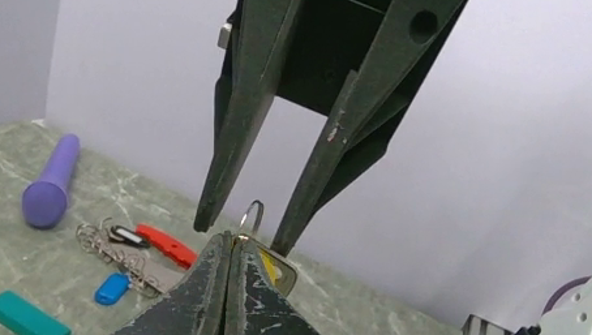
which of the spot at pixel (440, 270) and the purple stick at (48, 181) does the camera see from farther away
the spot at pixel (440, 270)
Based on this photo, what's the distance between the purple stick at (48, 181) and the spot at pixel (185, 77)?
~254 mm
How far does the spot at pixel (144, 30) lie from the point of view of this shot?
~793 mm
The spot at pixel (161, 144) is less than 2000 mm from camera, true?
yes
